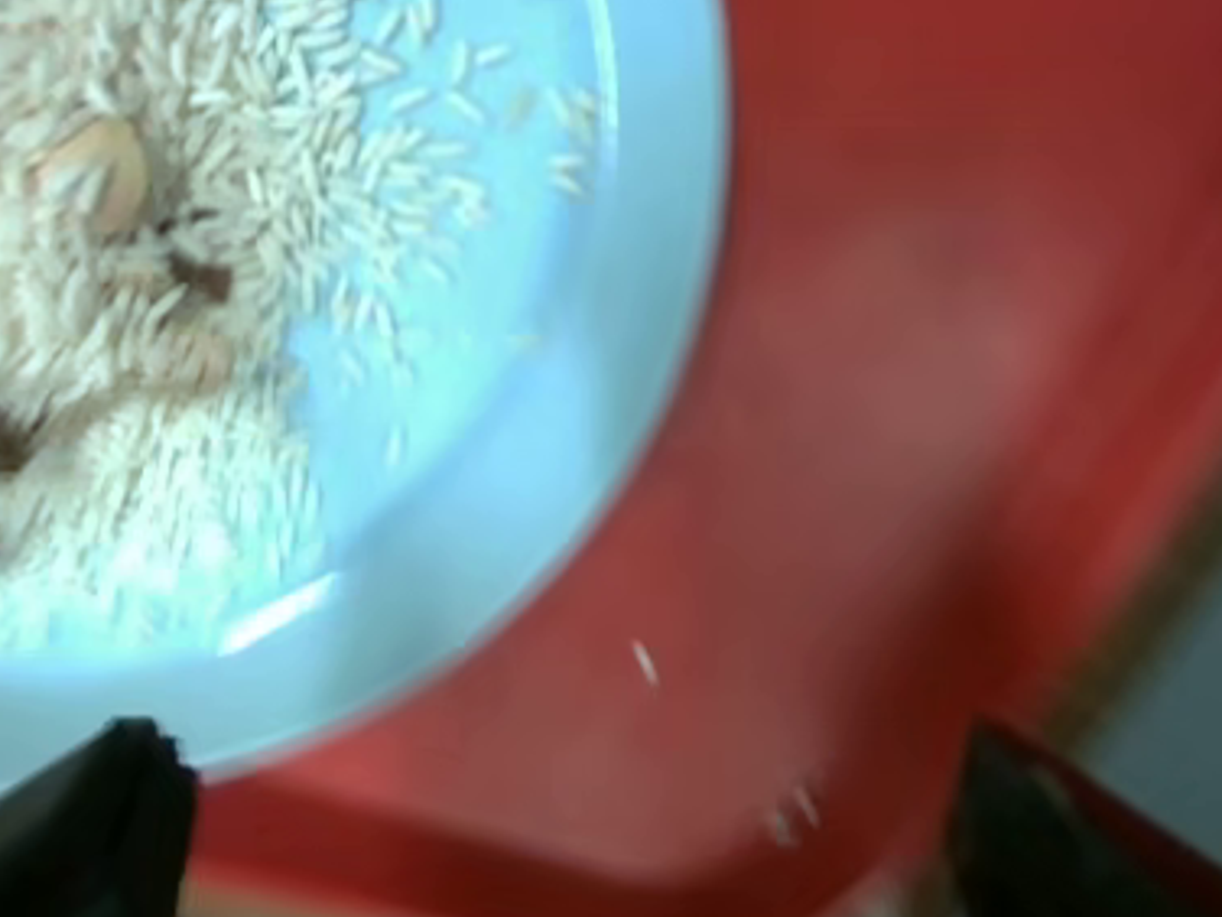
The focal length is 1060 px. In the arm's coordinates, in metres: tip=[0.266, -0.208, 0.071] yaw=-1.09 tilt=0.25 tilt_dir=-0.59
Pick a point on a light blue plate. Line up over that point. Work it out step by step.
Light blue plate: at (563, 317)
Where the gripper would land: (454, 453)
Error right in the picture ≈ 0.018 m
Error up in the picture ≈ 0.021 m
Picture right, in the arm's axes = (cos(yaw), sin(yaw)) = (cos(-1.09), sin(-1.09)) = (0.462, -0.887)
Picture up, in the arm's axes = (-sin(yaw), cos(yaw)) = (0.887, 0.462)
Move = error right × picture right + error up × picture up = 0.018 × (0.462, -0.887) + 0.021 × (0.887, 0.462) = (0.027, -0.006) m
New position = tip + move = (0.266, -0.208) + (0.027, -0.006) = (0.293, -0.214) m
Distance to move = √(0.027² + (-0.006)²) = 0.028 m
Lined up to begin with (within 0.02 m)? 0.028 ≥ 0.02, so no
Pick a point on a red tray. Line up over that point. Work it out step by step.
Red tray: at (1129, 37)
Where the gripper would land: (454, 453)
Error right in the picture ≈ 0.119 m
Error up in the picture ≈ 0.063 m
Picture right, in the arm's axes = (cos(yaw), sin(yaw)) = (cos(-1.09), sin(-1.09)) = (0.462, -0.887)
Picture up, in the arm's axes = (-sin(yaw), cos(yaw)) = (0.887, 0.462)
Move = error right × picture right + error up × picture up = 0.119 × (0.462, -0.887) + 0.063 × (0.887, 0.462) = (0.111, -0.076) m
New position = tip + move = (0.266, -0.208) + (0.111, -0.076) = (0.377, -0.284) m
Distance to move = √(0.111² + (-0.076)²) = 0.135 m
Lined up to begin with (within 0.02 m)? 0.135 ≥ 0.02, so no
